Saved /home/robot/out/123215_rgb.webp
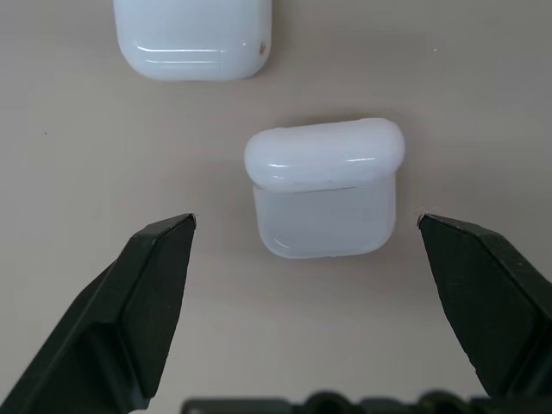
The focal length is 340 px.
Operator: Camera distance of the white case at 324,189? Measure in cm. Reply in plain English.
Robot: Roughly 11.1 centimetres.
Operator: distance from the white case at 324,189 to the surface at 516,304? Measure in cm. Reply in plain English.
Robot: Best guess: 6.1 centimetres.
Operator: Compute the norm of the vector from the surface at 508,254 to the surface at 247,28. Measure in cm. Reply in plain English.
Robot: Roughly 9.0 centimetres.
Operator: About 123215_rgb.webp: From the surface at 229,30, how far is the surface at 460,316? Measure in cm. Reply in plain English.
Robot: Just about 9.9 centimetres.
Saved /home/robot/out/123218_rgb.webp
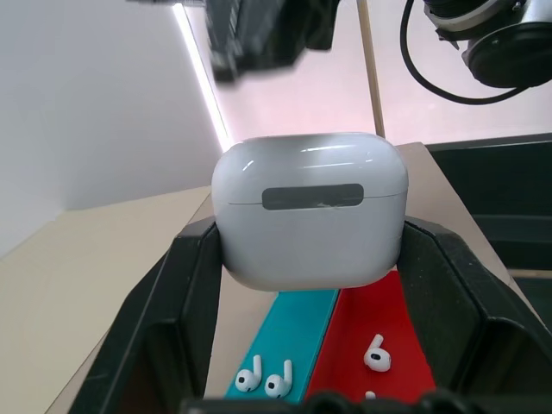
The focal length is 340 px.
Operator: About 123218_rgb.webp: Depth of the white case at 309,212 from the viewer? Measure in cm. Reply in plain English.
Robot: Approximately 8.6 centimetres.
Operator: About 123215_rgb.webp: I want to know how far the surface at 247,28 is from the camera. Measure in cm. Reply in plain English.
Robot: Looks like 9.8 centimetres.
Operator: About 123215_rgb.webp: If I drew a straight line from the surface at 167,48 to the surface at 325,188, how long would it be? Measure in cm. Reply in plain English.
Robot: roughly 6.5 centimetres
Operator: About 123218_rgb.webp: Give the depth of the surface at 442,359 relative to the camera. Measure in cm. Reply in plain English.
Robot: 6.9 centimetres from the camera.
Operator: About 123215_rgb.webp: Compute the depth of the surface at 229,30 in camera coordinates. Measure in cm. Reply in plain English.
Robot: Close to 9.8 centimetres.
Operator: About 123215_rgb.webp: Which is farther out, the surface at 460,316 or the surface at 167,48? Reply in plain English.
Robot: I think the surface at 167,48.
